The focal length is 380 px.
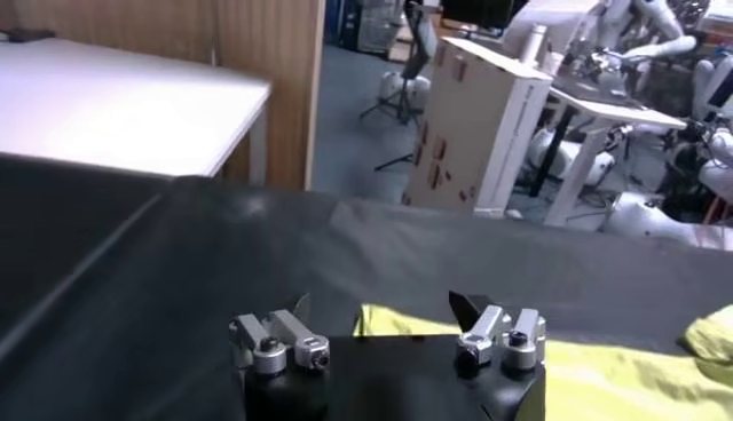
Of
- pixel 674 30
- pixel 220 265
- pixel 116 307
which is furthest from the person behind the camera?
pixel 674 30

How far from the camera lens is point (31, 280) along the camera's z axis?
301mm

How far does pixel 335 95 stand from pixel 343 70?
118.7 cm

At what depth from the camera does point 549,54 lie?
162.7cm

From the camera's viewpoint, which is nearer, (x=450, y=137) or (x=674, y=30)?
(x=450, y=137)

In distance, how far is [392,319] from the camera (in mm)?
318

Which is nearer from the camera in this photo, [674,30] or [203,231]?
[203,231]

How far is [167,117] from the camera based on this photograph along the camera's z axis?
2.102 ft

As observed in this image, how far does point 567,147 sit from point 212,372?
2949 millimetres

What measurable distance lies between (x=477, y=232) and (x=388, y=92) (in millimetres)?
3553

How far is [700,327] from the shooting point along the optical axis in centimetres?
36.6

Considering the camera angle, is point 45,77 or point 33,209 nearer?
point 33,209

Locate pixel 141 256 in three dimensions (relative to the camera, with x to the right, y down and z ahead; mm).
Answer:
(-207, 42, 343)

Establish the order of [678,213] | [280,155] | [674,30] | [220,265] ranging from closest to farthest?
[220,265], [280,155], [678,213], [674,30]

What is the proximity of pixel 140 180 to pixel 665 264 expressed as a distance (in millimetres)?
665

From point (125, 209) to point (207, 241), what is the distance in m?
0.104

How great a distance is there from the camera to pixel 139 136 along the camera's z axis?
563 millimetres

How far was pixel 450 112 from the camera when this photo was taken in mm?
1425

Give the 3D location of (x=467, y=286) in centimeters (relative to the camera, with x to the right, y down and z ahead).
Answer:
(10.3, 7.6, 38.2)

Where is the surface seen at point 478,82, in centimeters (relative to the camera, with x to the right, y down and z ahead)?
(36.0, -41.6, 121.0)

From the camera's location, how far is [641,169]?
10.759 feet

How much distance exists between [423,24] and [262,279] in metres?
3.187

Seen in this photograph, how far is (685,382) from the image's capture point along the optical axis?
12.46 inches
